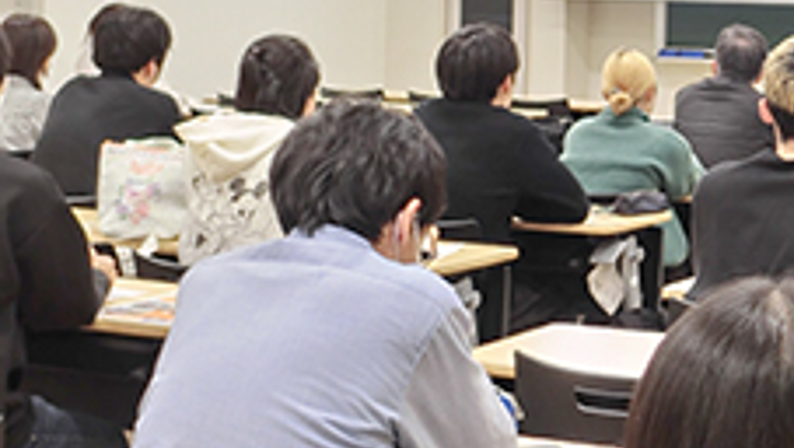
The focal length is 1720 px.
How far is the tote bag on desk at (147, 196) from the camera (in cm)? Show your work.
Opposite edges: (142, 140), (142, 240)
Real span ~ 27.1 cm
Apparent span = 240 - 140 = 100 px
Distance = focal length * real span / apparent span = 1720 * 27.1 / 100 = 466.1 cm
